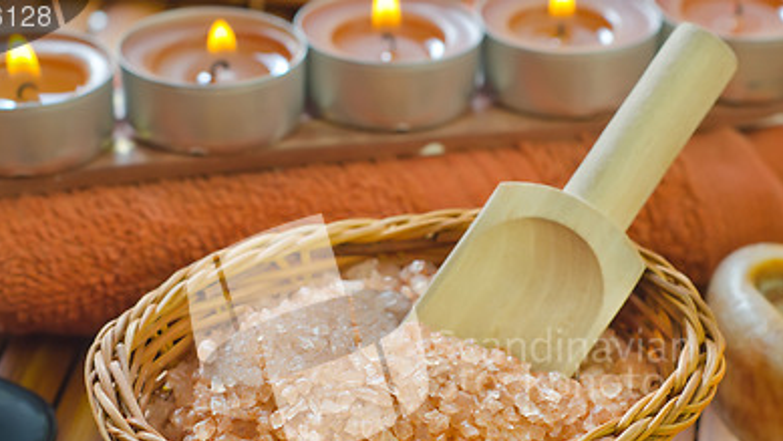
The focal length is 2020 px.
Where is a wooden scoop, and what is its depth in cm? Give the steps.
Pixel: (580, 226)
Opposite edges: (484, 343), (721, 41)
Apparent size = sqrt((721 - 484)^2 + (343 - 41)^2) = 384 px
Physical size ≈ 7.4 cm
Distance = focal length * physical size / apparent size = 2020 * 7.4 / 384 = 38.9 cm
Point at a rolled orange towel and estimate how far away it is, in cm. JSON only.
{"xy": [216, 212], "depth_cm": 43.2}
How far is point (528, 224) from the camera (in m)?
0.385
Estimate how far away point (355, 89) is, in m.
0.437
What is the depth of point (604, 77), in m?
0.443
